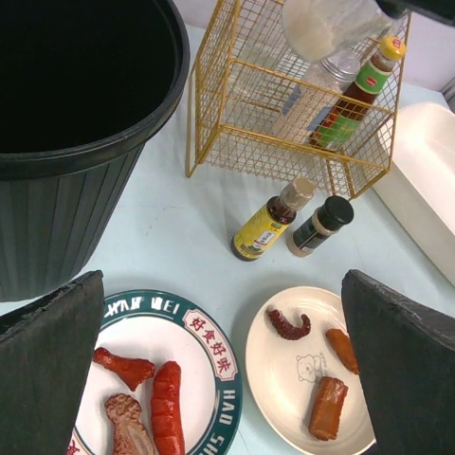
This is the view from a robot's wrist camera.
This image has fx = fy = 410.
Which way could the sauce bottle at (263, 227) slide in the image and risk hitting the black-lidded jar, left or right?
Options: right | left
right

If the sauce bottle at (263, 227) slid steadily rightward across the picture while the black-lidded jar stayed put, would their side-to-side gap shrink at first?
Options: no | yes
yes

